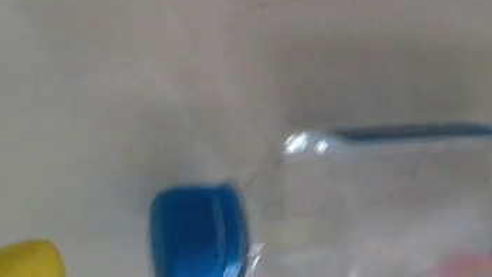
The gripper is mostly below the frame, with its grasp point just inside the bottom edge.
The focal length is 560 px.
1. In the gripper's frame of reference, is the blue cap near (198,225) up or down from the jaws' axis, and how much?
3.3 centimeters down.
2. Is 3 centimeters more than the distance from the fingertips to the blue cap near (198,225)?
Nope.
